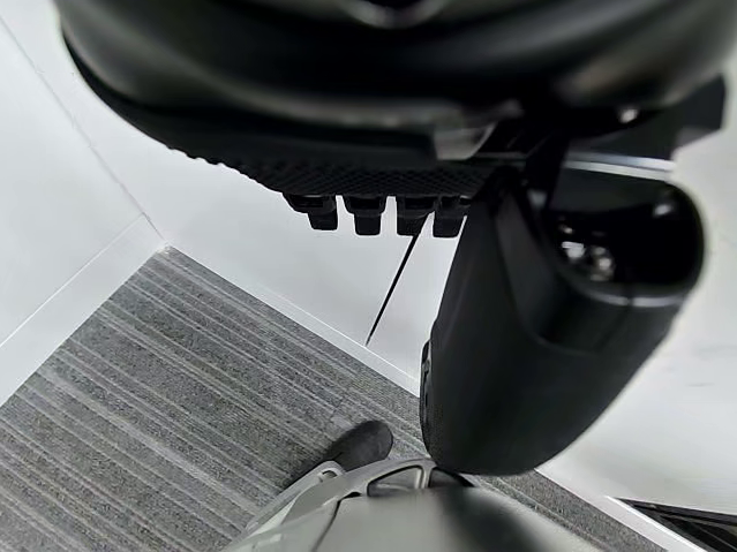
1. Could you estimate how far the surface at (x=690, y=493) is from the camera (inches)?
12.9 in
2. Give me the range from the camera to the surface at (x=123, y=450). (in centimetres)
51.1 cm
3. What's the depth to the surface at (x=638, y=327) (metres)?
0.038 m
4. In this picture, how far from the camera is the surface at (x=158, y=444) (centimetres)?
51.9 cm
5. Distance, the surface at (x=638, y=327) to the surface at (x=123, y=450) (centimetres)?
66.2 cm
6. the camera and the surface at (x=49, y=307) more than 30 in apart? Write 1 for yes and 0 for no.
0
